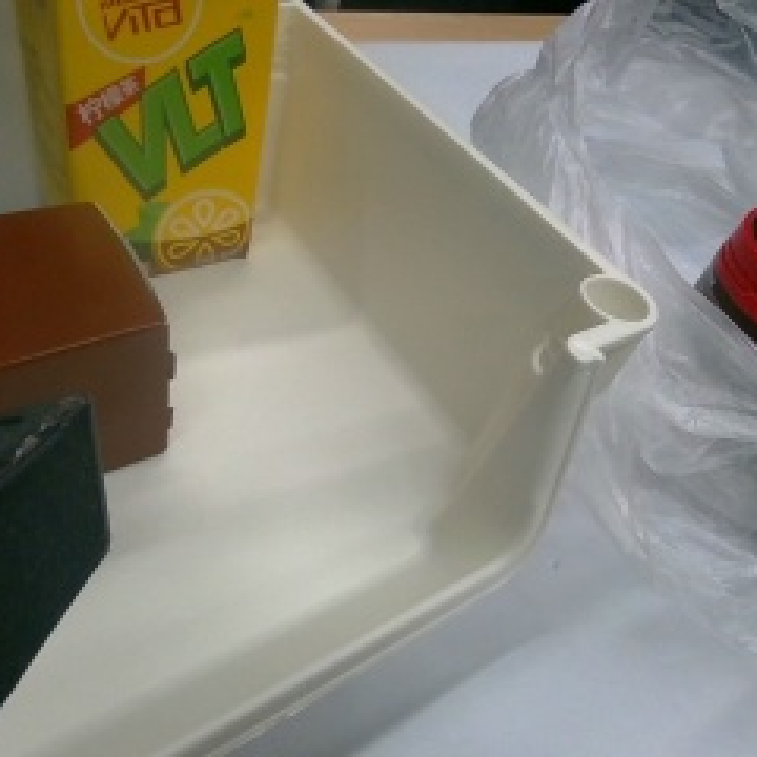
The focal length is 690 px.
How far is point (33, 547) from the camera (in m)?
0.074
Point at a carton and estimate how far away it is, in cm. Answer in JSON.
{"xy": [146, 70], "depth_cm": 19.1}
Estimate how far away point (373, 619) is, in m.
0.156
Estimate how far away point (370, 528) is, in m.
0.195
